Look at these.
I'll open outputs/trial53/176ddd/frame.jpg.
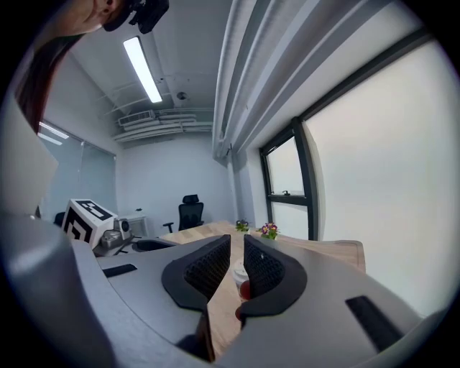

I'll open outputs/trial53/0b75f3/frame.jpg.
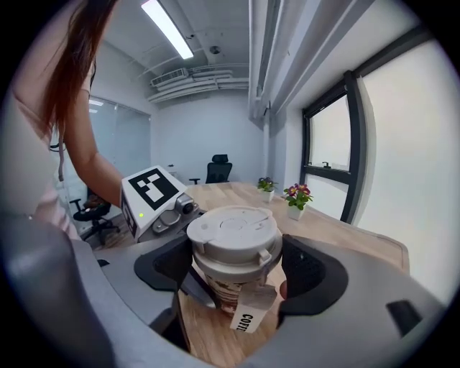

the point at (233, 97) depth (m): 2.3
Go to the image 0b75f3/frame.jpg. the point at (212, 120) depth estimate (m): 2.5
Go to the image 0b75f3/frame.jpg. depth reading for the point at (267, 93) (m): 1.3
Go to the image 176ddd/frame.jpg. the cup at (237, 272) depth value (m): 0.2
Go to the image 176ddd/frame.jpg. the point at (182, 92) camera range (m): 1.6
